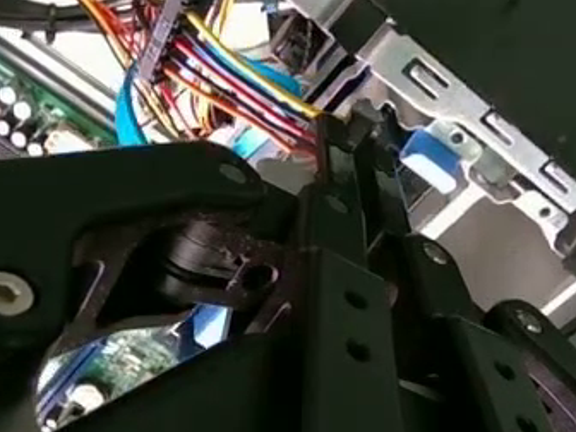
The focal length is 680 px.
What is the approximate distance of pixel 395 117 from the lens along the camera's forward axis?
0.651 feet

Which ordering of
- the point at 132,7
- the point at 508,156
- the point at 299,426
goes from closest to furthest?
the point at 299,426, the point at 508,156, the point at 132,7

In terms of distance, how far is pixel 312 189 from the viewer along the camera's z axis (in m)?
0.123

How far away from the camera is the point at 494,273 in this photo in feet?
0.872

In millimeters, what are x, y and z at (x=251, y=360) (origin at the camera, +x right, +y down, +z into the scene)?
(-5, 18, 86)

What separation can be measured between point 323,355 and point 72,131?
290 millimetres

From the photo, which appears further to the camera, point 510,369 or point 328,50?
point 328,50

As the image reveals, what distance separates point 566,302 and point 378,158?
85 millimetres

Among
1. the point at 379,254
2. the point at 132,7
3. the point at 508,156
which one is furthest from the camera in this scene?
the point at 132,7

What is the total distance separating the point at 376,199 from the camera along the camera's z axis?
0.468 ft

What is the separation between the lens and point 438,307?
0.364ft

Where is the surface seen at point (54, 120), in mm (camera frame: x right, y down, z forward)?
(-116, -47, 338)

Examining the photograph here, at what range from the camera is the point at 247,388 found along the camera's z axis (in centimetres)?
8.2

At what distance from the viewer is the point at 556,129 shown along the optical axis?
0.164 m

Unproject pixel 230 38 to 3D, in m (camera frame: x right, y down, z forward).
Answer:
(-0.028, -0.087, 0.331)

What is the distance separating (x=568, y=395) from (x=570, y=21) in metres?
0.086

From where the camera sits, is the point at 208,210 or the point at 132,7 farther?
the point at 132,7

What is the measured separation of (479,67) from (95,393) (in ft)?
1.150

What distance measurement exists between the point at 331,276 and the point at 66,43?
278mm

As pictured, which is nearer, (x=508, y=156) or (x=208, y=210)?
(x=208, y=210)

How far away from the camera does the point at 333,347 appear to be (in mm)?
82

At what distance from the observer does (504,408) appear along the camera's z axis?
86 mm
